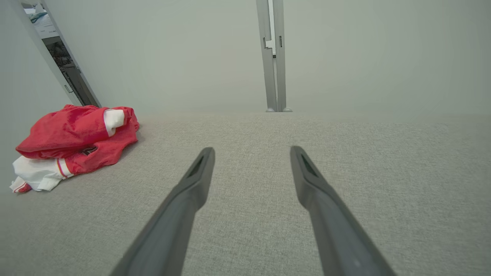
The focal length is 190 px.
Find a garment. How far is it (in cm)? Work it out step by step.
Pixel: (79, 138)
Edges: (56, 112), (82, 173)
Size in the image = sqrt((82 - 56)**2 + (173 - 112)**2) = 66 px
Physical size ~ 12.7 cm
Depth = focal length * physical size / size in the image = 190 * 12.7 / 66 = 36.6 cm
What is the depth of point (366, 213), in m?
0.205
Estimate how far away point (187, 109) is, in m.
0.893
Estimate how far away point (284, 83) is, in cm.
70.0
